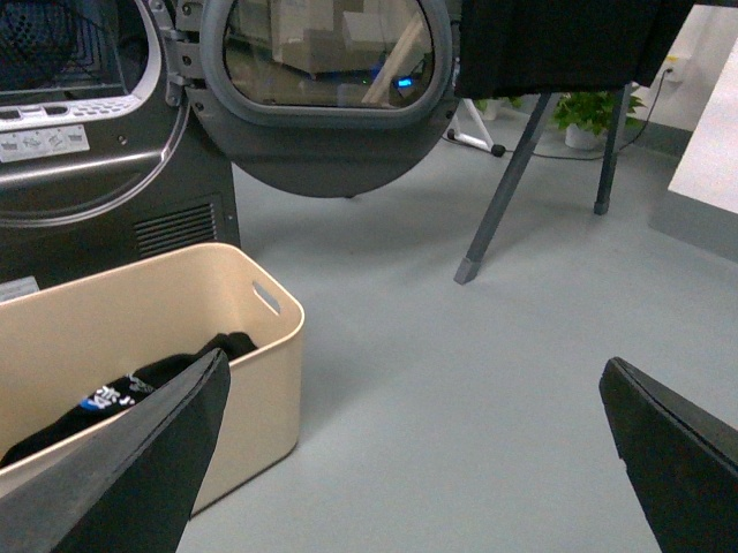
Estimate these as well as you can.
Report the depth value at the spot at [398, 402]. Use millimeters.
779 millimeters.
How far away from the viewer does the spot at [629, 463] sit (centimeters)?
9.0 centimeters.
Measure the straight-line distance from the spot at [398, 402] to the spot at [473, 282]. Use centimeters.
46.4 centimeters.
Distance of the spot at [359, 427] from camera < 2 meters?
Yes.
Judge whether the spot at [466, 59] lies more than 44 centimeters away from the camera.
Yes.
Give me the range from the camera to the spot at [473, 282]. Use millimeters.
1140 millimeters.
